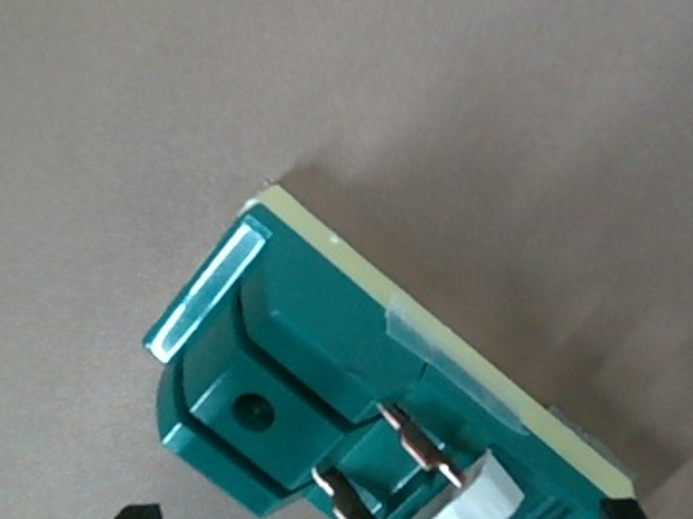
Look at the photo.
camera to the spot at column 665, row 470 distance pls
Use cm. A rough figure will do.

18 centimetres

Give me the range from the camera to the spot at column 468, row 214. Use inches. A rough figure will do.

7 inches

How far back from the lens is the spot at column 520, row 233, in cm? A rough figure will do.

17 centimetres

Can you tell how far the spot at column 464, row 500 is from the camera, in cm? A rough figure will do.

14 centimetres

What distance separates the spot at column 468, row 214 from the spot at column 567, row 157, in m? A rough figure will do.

0.03 metres

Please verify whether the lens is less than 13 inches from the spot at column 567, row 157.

yes

